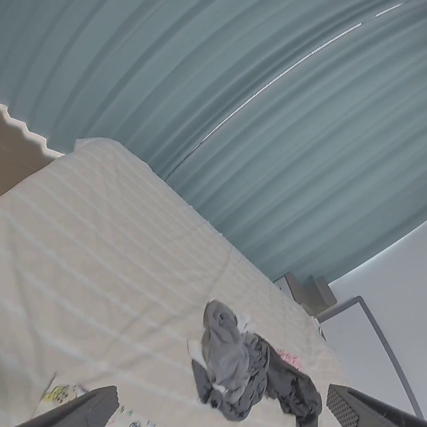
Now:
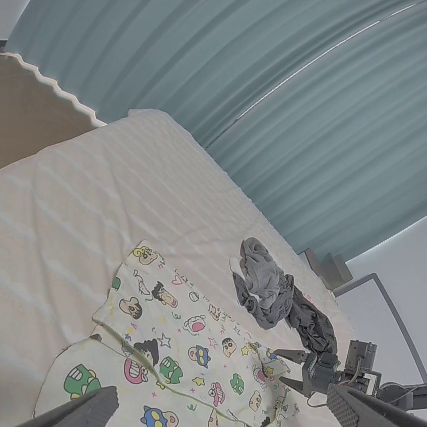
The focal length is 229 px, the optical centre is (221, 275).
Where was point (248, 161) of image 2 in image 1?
[218, 188]
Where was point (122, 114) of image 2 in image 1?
[71, 144]
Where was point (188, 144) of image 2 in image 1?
[143, 179]
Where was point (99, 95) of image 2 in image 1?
[50, 121]
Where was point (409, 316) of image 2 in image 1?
[399, 342]
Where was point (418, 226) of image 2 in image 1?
[404, 242]
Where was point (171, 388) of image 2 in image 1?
out of view
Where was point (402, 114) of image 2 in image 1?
[388, 126]
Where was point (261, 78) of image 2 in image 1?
[228, 93]
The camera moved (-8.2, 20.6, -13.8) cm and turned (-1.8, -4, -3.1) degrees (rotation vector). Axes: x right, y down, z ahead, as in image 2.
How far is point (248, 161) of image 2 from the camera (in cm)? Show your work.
Same point in image 1: (218, 188)
Lens distortion: too large to triangulate
Estimated depth ≈ 148.8 cm
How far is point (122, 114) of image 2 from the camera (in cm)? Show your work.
Same point in image 1: (71, 144)
Lens distortion: too large to triangulate
Estimated depth ≈ 126.2 cm
